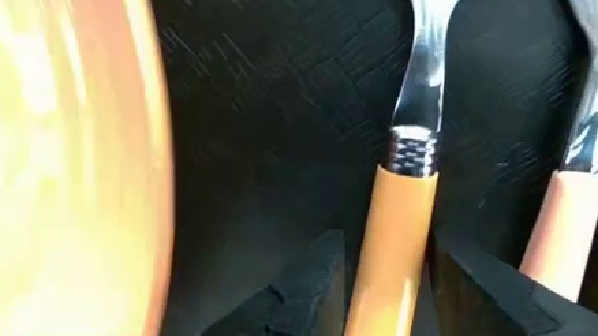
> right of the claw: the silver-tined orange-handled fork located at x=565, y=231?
yep
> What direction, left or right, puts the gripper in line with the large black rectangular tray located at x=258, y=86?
left
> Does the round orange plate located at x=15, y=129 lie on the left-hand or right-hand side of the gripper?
left
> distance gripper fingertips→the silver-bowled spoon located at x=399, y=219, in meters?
approximately 0.015 m
